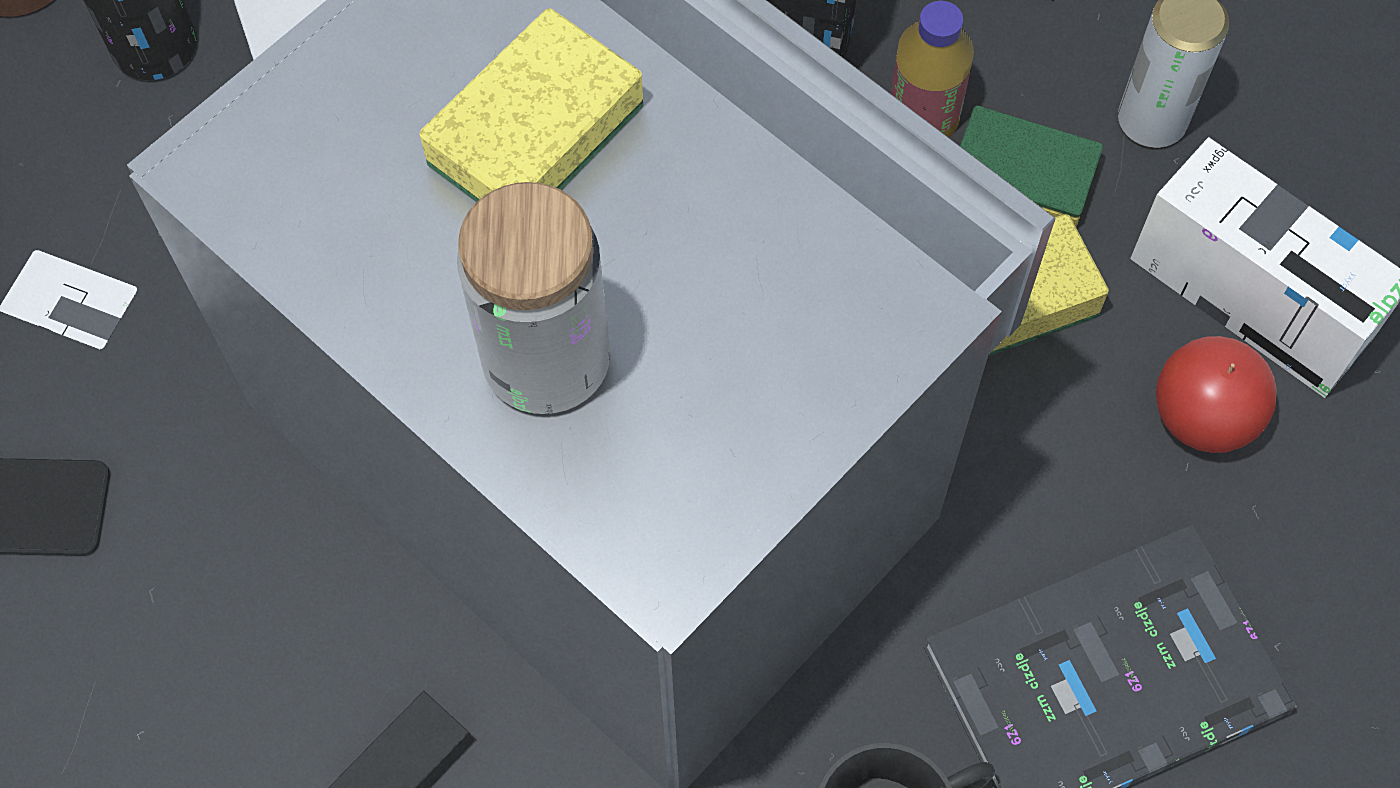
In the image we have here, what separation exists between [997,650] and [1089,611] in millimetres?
68

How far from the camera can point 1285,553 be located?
1.327 meters

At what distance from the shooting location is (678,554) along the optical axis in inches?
39.19

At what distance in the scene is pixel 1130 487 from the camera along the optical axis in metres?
1.348

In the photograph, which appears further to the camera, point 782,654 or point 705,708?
point 782,654

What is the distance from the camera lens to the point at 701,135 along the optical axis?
109.8 centimetres

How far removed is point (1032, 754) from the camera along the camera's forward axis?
1251 millimetres

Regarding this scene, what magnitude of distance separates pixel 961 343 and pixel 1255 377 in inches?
13.74

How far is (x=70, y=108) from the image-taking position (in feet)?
4.851

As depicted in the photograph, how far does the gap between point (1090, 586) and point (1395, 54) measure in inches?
20.22

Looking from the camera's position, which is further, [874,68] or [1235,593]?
[874,68]

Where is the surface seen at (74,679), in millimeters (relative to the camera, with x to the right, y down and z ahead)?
(-416, 190, 1294)

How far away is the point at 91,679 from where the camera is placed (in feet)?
4.247

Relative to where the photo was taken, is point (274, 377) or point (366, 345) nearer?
point (366, 345)

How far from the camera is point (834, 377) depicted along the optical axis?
1036 mm

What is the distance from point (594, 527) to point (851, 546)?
0.214 metres

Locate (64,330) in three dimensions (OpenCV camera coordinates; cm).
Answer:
(-45.7, -4.6, 140.0)

